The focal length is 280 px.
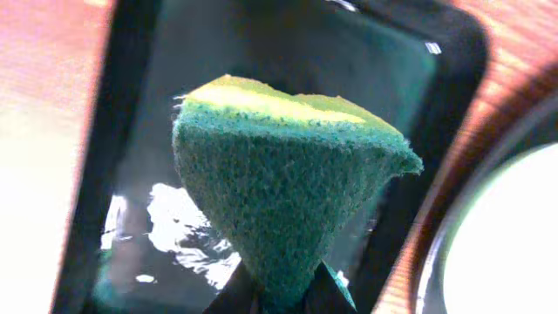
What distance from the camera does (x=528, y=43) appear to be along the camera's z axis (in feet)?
0.63

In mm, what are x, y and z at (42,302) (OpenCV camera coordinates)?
(-170, 103, 199)

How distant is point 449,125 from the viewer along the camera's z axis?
16.6 centimetres

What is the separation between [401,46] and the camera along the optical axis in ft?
0.59

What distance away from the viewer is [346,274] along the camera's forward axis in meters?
0.21

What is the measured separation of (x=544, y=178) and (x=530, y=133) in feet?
0.12

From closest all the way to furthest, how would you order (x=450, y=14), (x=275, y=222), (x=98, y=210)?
(x=275, y=222) → (x=450, y=14) → (x=98, y=210)

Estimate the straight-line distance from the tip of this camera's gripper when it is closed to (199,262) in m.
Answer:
0.13

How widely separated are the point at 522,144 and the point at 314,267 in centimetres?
21.0

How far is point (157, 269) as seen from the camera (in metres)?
0.20

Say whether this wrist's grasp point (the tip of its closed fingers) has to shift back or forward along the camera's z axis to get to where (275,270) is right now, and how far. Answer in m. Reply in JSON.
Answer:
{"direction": "back", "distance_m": 0.025}

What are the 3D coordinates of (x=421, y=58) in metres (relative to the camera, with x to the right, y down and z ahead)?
(0.091, -0.064, 0.182)

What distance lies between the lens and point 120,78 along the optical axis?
0.15 m

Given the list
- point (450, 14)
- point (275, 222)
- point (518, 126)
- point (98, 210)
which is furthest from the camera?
point (518, 126)

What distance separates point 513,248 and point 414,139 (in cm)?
12.9

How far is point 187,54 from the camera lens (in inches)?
6.61

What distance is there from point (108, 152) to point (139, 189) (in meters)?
0.03

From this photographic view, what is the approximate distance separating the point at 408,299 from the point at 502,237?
0.09 m

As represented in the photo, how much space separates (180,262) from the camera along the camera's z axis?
0.20 metres

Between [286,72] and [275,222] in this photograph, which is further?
[286,72]

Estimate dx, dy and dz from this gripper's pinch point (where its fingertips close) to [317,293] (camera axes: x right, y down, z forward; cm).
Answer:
(1.0, 0.1, -2.4)

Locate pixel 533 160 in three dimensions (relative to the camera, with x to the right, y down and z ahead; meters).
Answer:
(0.181, 0.002, 0.201)

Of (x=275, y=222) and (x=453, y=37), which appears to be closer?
(x=275, y=222)

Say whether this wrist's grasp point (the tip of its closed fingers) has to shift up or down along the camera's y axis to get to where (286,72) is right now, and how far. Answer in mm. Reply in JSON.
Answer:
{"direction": "up", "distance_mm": 86}

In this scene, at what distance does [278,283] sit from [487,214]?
206mm

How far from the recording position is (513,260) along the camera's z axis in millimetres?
224

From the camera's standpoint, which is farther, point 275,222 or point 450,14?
point 450,14
